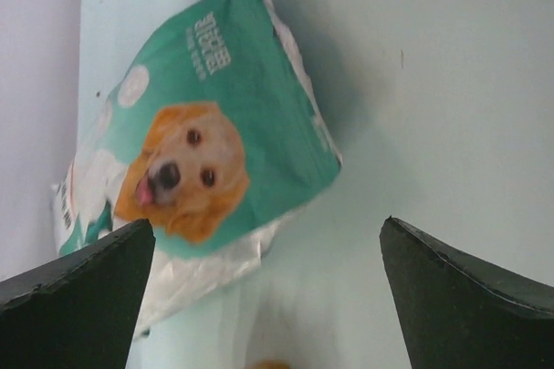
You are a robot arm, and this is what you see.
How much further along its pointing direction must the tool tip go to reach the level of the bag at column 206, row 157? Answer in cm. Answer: 12.2 centimetres.
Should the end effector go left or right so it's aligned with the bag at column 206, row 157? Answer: Left.
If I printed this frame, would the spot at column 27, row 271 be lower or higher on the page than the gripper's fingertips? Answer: Lower.
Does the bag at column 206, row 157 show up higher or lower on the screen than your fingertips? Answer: Higher.
